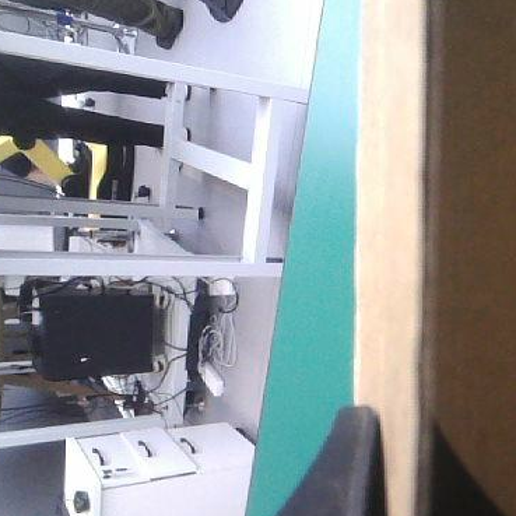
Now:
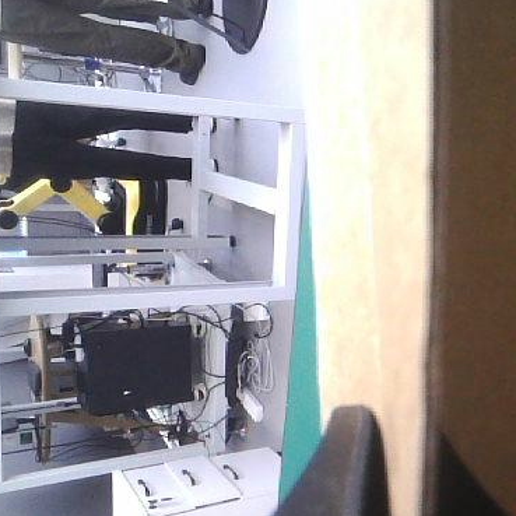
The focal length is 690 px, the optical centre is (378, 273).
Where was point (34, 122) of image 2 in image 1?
[1, 75]
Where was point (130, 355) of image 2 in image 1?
[90, 322]
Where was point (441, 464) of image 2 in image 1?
on the gripper
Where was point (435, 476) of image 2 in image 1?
on the gripper
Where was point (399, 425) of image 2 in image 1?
moved
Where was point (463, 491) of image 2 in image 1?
on the gripper
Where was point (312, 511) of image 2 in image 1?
on the gripper
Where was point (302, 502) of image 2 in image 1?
on the gripper
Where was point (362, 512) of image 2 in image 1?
on the gripper
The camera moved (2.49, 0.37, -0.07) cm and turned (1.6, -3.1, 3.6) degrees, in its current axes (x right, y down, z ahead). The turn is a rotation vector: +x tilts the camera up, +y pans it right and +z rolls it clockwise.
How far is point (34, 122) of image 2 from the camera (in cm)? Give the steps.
In image 1: (1, 75)
Lens distortion: small
With the camera's turn undone = (1, 75) rotated by (-1.6, 3.1, -3.6) degrees = (40, 123)
Parallax in x = 40 − 34 = 6 px, too small to triangulate
Depth by eye ≈ 237.8 cm
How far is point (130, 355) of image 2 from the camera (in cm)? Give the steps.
In image 1: (90, 322)
Lens distortion: small
With the camera's turn undone = (90, 322) rotated by (-1.6, 3.1, -3.6) degrees = (136, 357)
Parallax in x = 136 − 130 = 6 px, too small to triangulate
Depth by eye ≈ 247.9 cm
